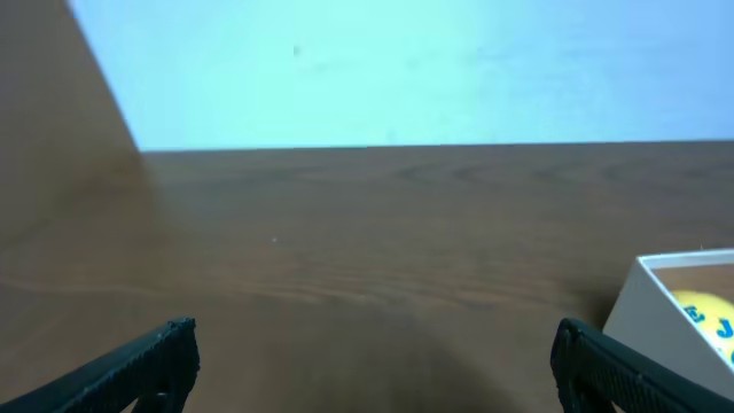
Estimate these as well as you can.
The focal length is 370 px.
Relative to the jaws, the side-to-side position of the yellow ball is twenty-one centimetres to the right.
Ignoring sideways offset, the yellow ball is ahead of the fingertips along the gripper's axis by eleven centimetres.
